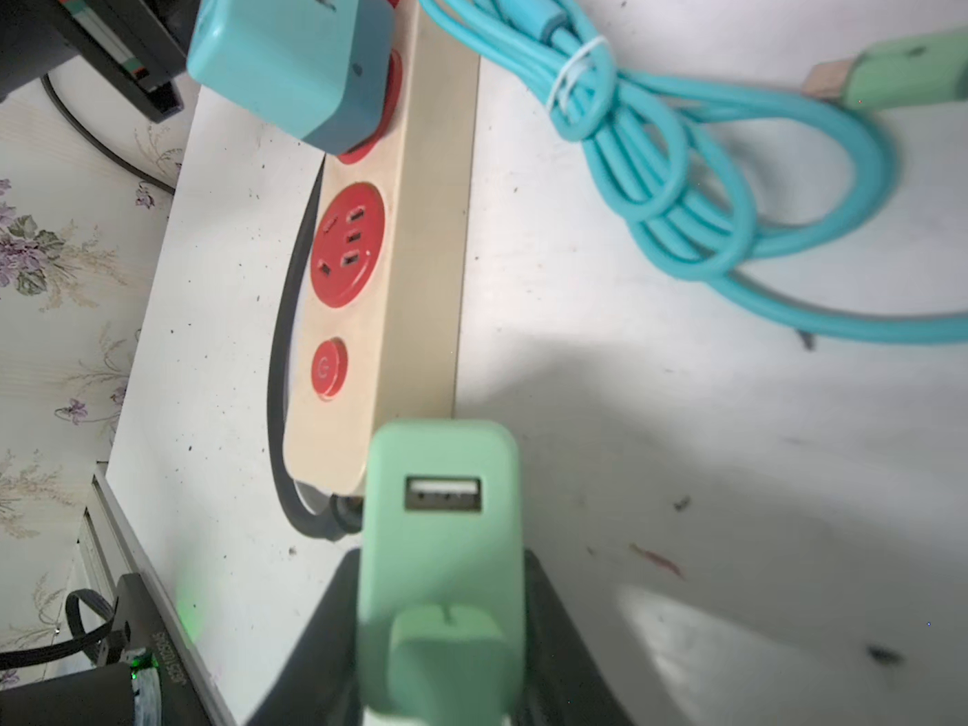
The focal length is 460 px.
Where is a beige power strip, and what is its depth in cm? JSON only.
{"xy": [372, 345], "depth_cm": 12.0}
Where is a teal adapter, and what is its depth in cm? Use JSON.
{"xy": [294, 24], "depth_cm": 11.5}
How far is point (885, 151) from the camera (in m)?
0.074
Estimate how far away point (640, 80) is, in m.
0.095
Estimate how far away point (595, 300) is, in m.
0.107
